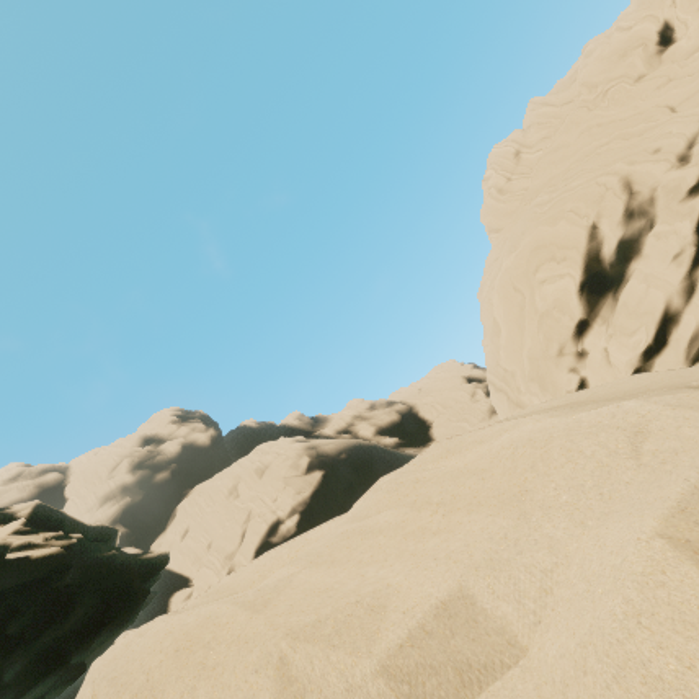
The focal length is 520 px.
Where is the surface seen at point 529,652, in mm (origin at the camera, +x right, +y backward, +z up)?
(494, -1466, -835)

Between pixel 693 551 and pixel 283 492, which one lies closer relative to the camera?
pixel 693 551

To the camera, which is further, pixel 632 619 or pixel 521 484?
pixel 521 484

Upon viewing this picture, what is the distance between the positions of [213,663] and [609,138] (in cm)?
4481

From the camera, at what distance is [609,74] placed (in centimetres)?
4222

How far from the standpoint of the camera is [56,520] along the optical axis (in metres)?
16.8

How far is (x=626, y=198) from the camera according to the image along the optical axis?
3259 cm

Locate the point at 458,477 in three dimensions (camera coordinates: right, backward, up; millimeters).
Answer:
(492, -2420, -587)

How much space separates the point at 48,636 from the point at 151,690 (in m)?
11.9

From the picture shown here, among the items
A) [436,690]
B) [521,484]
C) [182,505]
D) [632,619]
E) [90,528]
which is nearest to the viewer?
[632,619]

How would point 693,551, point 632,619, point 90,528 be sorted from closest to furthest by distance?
point 632,619, point 693,551, point 90,528

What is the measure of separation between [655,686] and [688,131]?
40.2 m

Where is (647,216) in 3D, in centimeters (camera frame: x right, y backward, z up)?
(1791, -3231, 804)

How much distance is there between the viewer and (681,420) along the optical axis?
1.79 metres

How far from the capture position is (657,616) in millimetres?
1232

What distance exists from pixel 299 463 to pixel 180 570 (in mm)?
18647

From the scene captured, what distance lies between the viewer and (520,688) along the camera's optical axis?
4.53ft

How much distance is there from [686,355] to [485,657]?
33936 mm

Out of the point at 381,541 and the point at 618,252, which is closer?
the point at 381,541

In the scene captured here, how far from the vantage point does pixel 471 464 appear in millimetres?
2501

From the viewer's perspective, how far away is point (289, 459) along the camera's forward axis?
67.3 meters

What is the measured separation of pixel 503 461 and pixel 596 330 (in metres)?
33.2

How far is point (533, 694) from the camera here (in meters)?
1.34
